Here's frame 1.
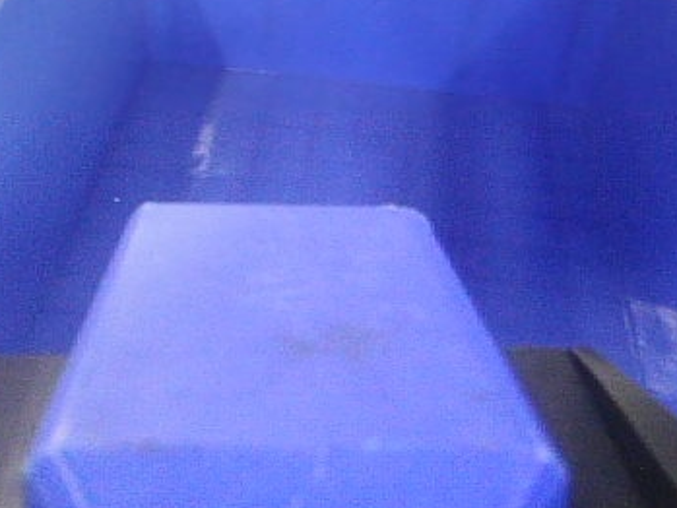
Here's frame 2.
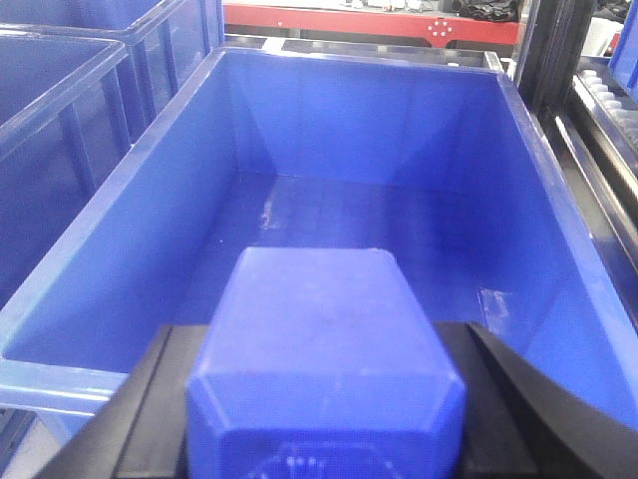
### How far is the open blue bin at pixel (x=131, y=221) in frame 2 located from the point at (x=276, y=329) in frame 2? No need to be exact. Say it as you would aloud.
thirteen inches

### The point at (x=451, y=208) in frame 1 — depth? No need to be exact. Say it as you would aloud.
twenty-three inches

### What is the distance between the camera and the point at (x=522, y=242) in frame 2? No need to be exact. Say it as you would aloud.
seventeen inches

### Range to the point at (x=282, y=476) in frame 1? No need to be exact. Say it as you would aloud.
three inches

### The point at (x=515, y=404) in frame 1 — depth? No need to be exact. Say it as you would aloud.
three inches

